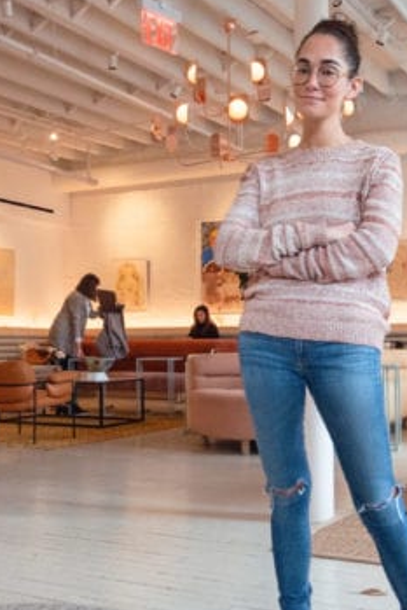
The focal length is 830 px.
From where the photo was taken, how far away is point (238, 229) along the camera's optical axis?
1858 millimetres

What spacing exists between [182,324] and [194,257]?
1172mm

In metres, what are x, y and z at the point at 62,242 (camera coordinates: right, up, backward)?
(-2.70, 1.20, -15.86)

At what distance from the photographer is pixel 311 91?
1.91m

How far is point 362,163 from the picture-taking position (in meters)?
1.85

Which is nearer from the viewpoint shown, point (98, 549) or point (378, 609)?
point (378, 609)

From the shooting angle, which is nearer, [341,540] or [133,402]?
[341,540]

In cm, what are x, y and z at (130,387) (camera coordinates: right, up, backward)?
(-110, -123, -1250)

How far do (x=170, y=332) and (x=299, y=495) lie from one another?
1227cm

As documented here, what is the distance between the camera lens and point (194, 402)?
6727mm

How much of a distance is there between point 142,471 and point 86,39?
666 cm

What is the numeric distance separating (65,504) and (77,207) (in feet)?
38.9

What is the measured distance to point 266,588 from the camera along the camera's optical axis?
9.34 ft

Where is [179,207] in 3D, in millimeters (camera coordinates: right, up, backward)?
(-428, 1719, -14552)

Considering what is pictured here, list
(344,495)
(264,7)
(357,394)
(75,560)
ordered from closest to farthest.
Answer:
(357,394) → (75,560) → (344,495) → (264,7)

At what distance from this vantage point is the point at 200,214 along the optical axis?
14321 mm

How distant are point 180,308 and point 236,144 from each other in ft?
9.79

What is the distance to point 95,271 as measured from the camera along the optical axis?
15387 millimetres

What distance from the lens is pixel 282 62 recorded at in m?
11.4

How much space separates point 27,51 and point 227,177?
5035 millimetres

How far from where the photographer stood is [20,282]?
48.9 ft

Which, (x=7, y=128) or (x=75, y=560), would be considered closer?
(x=75, y=560)

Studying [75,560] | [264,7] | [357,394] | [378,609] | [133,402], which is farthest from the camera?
[133,402]
